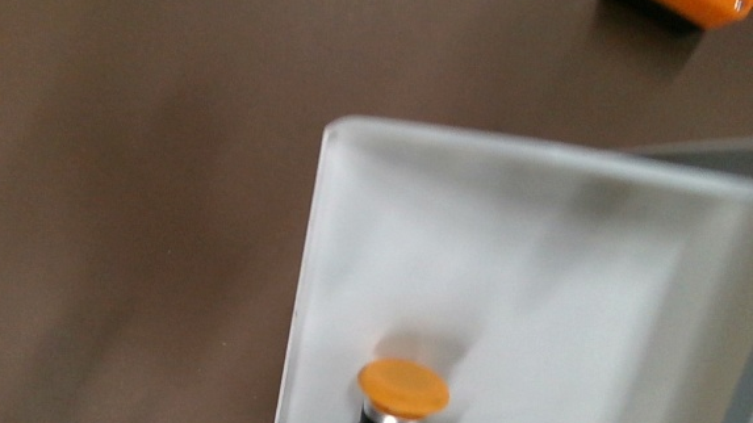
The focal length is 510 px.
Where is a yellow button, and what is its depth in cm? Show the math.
Position in the image: (401, 388)
Endpoints: (359, 377), (448, 400)
Span in the image = sqrt((448 - 359)**2 + (400 - 377)**2) = 92 px
Actual span ~ 3.9 cm
Depth = focal length * actual span / span in the image = 510 * 3.9 / 92 = 21.6 cm
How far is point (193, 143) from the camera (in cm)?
42.1
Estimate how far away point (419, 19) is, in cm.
39.5
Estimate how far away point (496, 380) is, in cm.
23.4
